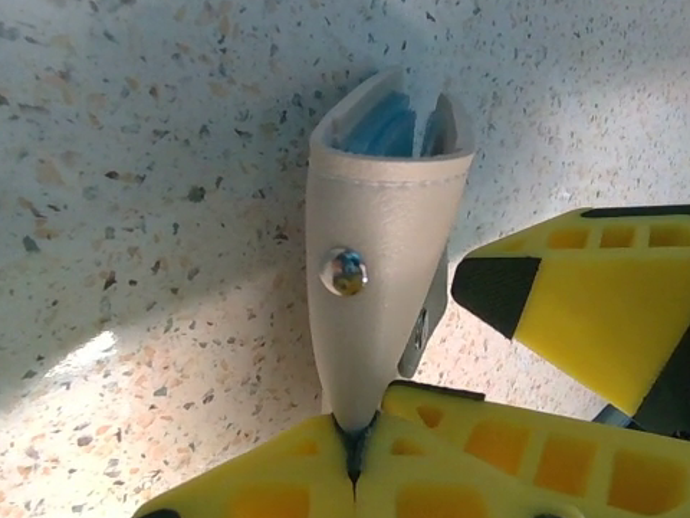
The z-distance from the camera to point [184, 288] is 114 mm.
From the lens, the folded tan holder at [384, 232] is about 77 mm away.
The real-world distance between point [569, 357] and the folded tan holder at [384, 232] is approximately 98 mm.
A string stretched from point [212, 478] to point [397, 471] would measure 23 mm.
Measured from the camera, point [342, 294] is 80 mm away.
Point [212, 478] is at a depth of 70 mm.
From the lens, point [569, 357] is about 152 mm away.
Checking point [92, 87] against point [667, 262], the one with less depth is point [92, 87].
